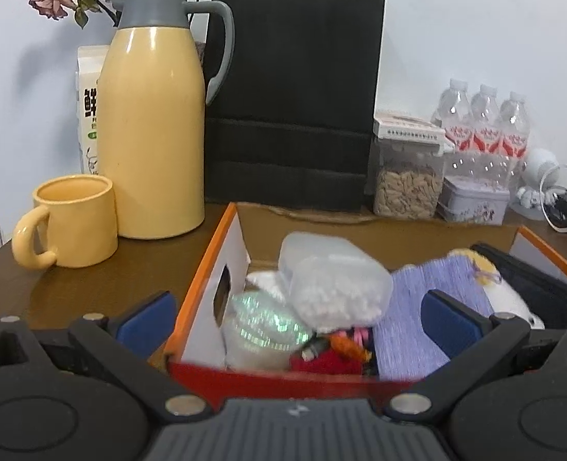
Operator: How far apart are point <482, 283> and point <55, 83> in real space, point to point? Round it. Say it as you would aloud.
Robot: Seventy-seven centimetres
Operator: From the camera's point of view, is point <458, 197> more than 130 centimetres away? Return a boolean.
Robot: False
Operator: From this vantage point, how far off is point <482, 283>? Round it. Say it as you would aloud.
Robot: Twenty-seven centimetres
Operator: What's the camera depth reading for point <414, 453>? Round it. Say it as you would aloud.
Robot: Five centimetres
Operator: What's the camera depth reading for point <452, 192>? Round it. Say it as you would aloud.
Robot: Fifty-six centimetres
